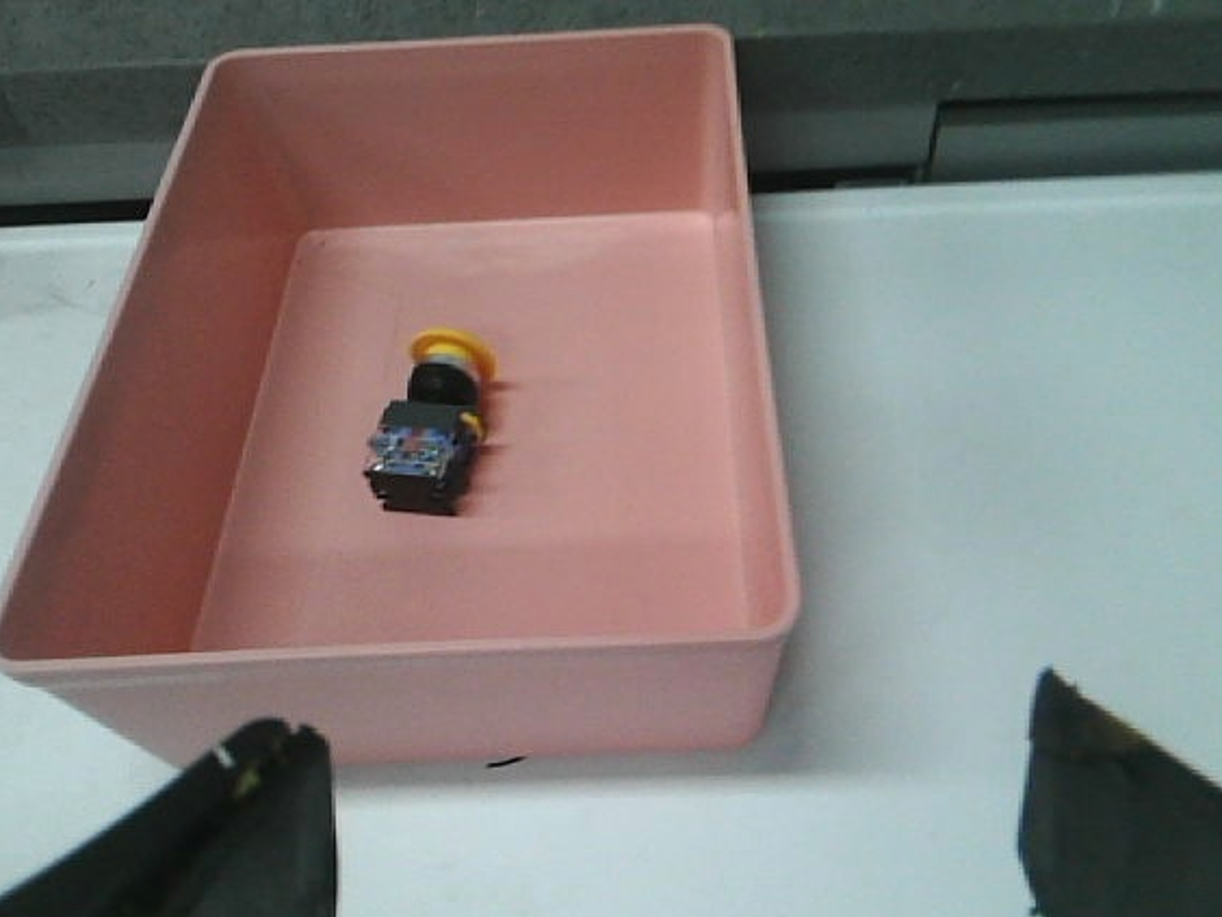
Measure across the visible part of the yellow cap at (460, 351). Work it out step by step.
True size ≈ 3.6 cm
Endpoints: (414, 340), (496, 361)
Size in the image = sqrt((496 - 414)^2 + (361 - 340)^2) = 85 px
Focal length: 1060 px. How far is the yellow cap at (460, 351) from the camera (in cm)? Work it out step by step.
Depth = focal length * true size / size in the image = 1060 * 3.6 / 85 = 44.9 cm
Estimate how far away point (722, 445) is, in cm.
46.6
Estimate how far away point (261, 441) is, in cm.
48.2
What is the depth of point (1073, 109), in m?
0.54
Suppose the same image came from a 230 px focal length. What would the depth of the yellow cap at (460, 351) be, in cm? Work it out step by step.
Depth = focal length * true size / size in the image = 230 * 3.6 / 85 = 9.7 cm
